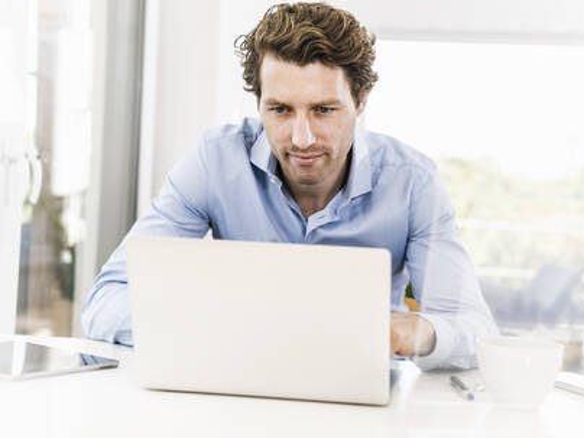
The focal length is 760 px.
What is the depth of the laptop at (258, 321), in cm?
80.4
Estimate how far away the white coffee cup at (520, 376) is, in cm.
82.6
